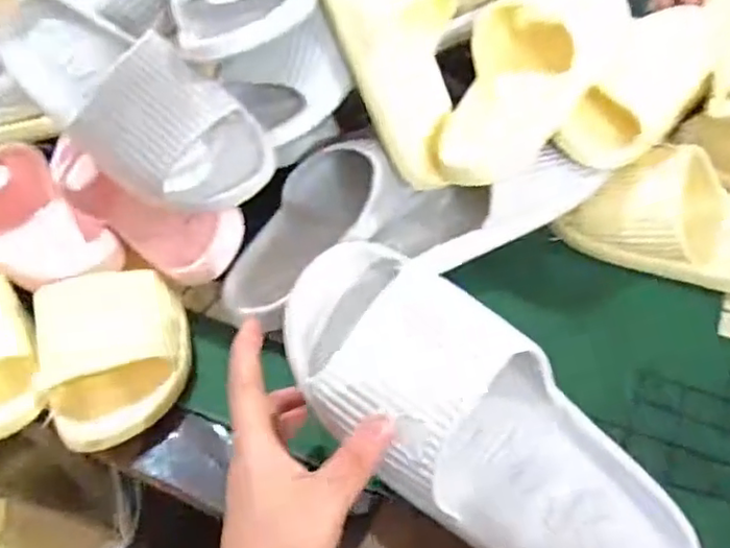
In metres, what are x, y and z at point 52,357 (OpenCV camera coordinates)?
(-0.239, 0.064, 0.492)

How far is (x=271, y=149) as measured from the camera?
0.522m

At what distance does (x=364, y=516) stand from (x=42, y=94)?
41.3 centimetres

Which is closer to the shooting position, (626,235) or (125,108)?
(125,108)

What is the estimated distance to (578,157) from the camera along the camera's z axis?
553 millimetres

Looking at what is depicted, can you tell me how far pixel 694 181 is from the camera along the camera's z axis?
1.830 ft

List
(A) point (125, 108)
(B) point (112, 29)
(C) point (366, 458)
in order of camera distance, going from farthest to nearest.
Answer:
(B) point (112, 29) > (A) point (125, 108) > (C) point (366, 458)

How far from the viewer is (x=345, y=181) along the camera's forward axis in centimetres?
62.9

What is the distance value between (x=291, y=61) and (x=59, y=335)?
285 mm

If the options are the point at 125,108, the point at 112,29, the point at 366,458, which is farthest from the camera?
the point at 112,29

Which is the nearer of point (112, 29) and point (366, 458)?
point (366, 458)

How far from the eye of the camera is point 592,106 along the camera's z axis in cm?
54.5

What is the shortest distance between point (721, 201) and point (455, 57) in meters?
0.255

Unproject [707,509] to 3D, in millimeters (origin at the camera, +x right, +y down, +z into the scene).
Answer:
(215, 148, 412)

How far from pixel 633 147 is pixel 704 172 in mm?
63

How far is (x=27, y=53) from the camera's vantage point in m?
0.540

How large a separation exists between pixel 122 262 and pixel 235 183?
128 millimetres

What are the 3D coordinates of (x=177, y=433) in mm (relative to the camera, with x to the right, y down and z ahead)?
(-138, 118, 474)

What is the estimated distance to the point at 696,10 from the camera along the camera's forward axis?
779 millimetres

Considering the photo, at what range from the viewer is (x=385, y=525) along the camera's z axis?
418 millimetres

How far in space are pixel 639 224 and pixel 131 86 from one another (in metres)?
0.416

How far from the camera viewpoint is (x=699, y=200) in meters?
0.559

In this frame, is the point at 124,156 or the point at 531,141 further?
the point at 531,141
